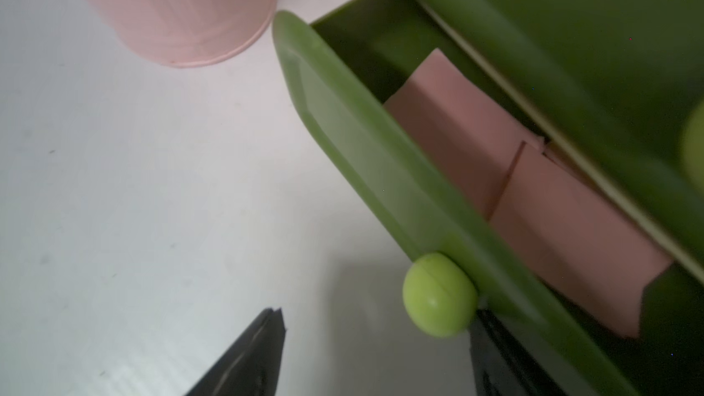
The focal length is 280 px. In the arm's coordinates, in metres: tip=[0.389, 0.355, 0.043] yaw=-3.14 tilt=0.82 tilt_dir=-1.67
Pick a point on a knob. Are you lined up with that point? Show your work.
Knob: at (438, 295)
Going straight down, the gripper lands at: (363, 313)
Error right in the picture ~ 0.016 m
Error up in the picture ~ 0.010 m
Picture right, in the arm's axes = (cos(yaw), sin(yaw)) = (cos(-3.14), sin(-3.14)) = (-1.000, -0.002)
Picture up, in the arm's axes = (-sin(yaw), cos(yaw)) = (0.002, -1.000)
Move = error right * picture right + error up * picture up = 0.016 * (-1.000, -0.002) + 0.010 * (0.002, -1.000) = (-0.016, -0.010) m
Goal = tip + move = (0.389, 0.355) + (-0.016, -0.010) = (0.373, 0.345) m
Length of the move = sqrt((-0.016)**2 + (-0.010)**2) = 0.019 m
Lined up (within 0.02 m)? 0.019 < 0.02, so yes
